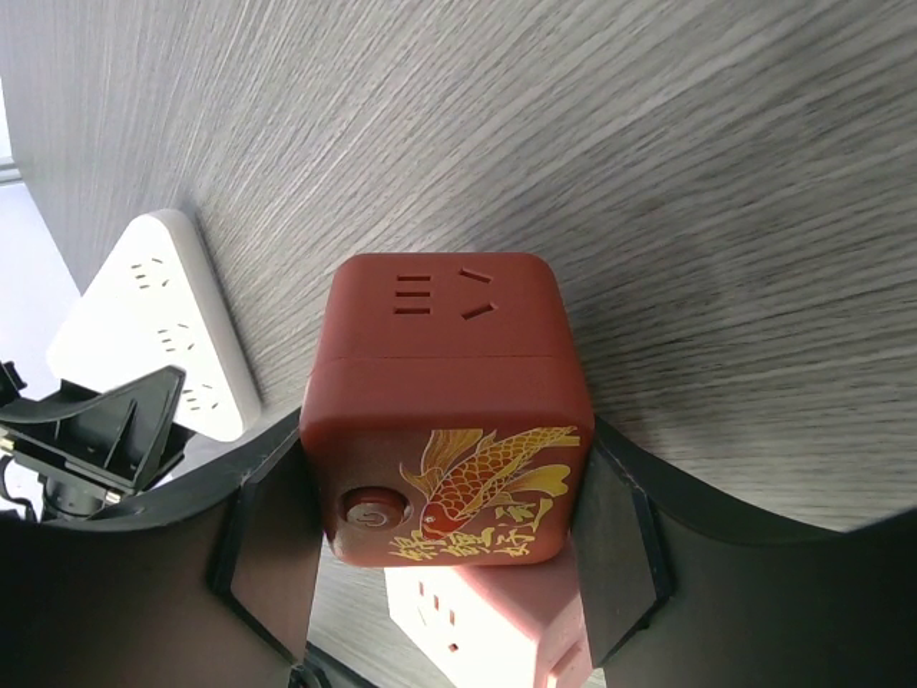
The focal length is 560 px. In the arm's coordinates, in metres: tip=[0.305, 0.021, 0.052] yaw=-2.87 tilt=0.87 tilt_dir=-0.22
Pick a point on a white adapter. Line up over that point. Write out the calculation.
White adapter: at (151, 314)
Going straight down, the gripper lands at: (547, 357)
Error right in the picture ≈ -0.264 m
Error up in the picture ≈ -0.062 m, after correcting for the viewing angle (in raw pixels, the point is above the landing spot)
Picture right, in the arm's axes = (cos(yaw), sin(yaw)) = (cos(-2.87), sin(-2.87)) = (-0.963, -0.268)
Picture up, in the arm's axes = (-sin(yaw), cos(yaw)) = (0.268, -0.963)
Move = error right × picture right + error up × picture up = -0.264 × (-0.963, -0.268) + (-0.062) × (0.268, -0.963) = (0.238, 0.130) m
New position = tip + move = (0.305, 0.021) + (0.238, 0.130) = (0.543, 0.151) m
Distance to move = √(0.238² + 0.130²) = 0.271 m
Lined up already (within 0.02 m)? 0.271 ≥ 0.02, so no
